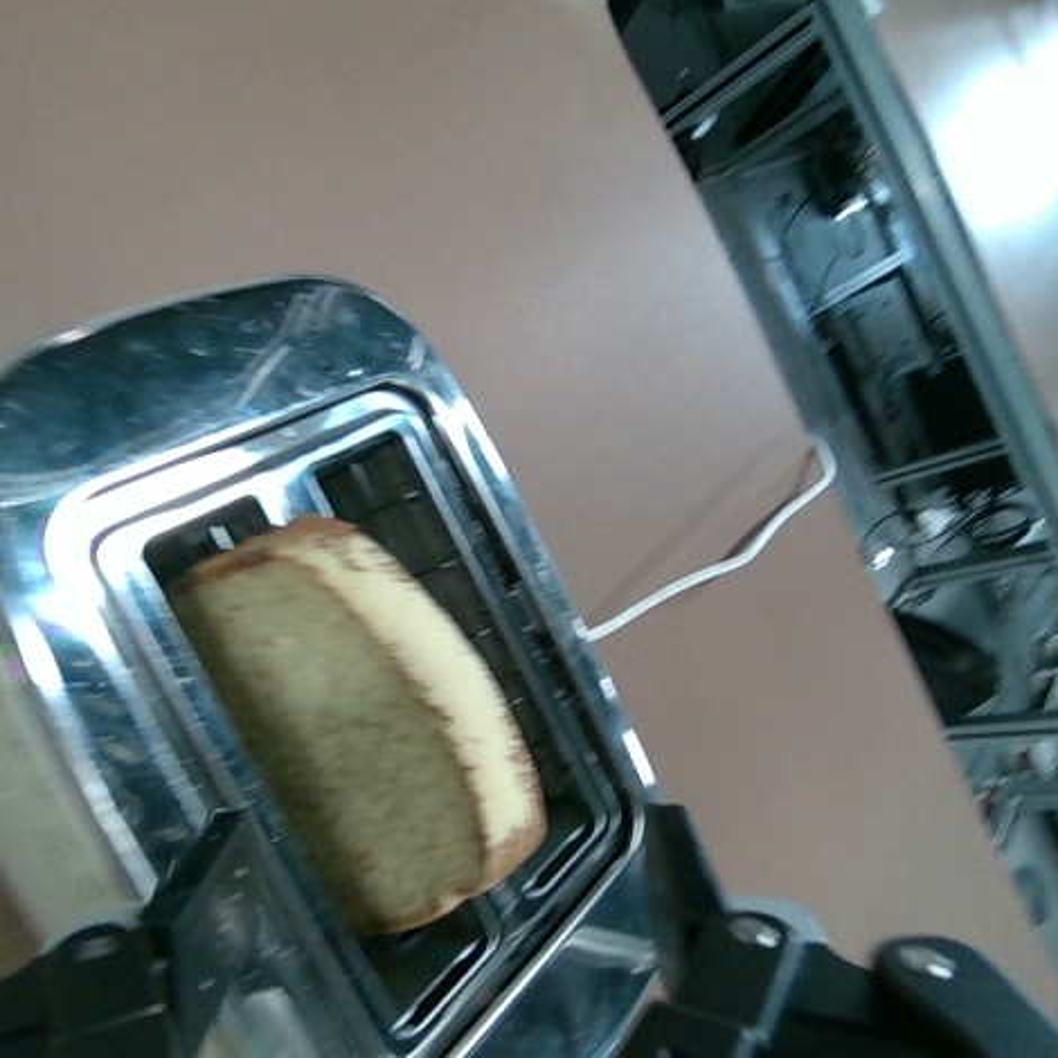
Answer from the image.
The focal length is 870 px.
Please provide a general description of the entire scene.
A shiny metallic toaster with a slice of bread in one of its slots rests on a brownish table, and a white cord extends from its side. Dark gripper fingers are visible along the lower edge of the view. Beyond the edge of the table, a metal frame with assorted cables and equipment can be seen.
How long is the bread @ column 363, row 741 in reality? Answer in m.
about 0.096 meters
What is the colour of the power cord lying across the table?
White
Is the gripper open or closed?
Open
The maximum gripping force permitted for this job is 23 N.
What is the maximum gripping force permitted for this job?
The maximum gripping force permitted for this job is 23 N.
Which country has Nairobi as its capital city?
Kenya
